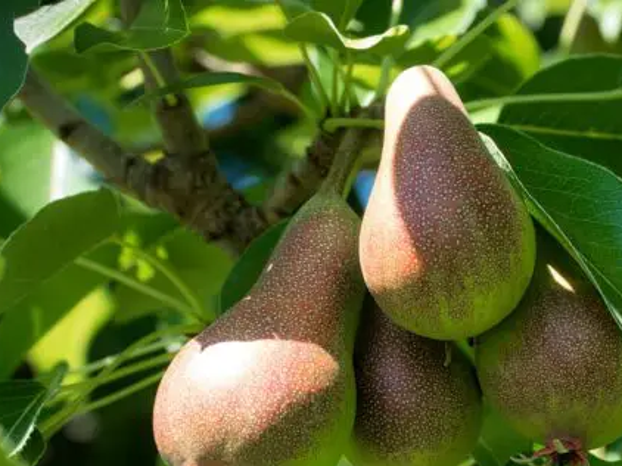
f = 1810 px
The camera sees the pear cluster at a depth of 45.8 centimetres.
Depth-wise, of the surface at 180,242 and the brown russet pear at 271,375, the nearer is the brown russet pear at 271,375.
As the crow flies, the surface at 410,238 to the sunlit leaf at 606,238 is 5.3 centimetres.
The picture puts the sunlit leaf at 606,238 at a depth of 45.0 centimetres.
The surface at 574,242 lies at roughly 45.0 centimetres from the camera.
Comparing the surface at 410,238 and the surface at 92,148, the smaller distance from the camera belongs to the surface at 410,238.
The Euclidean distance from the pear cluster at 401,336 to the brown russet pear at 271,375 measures 4.4 centimetres.
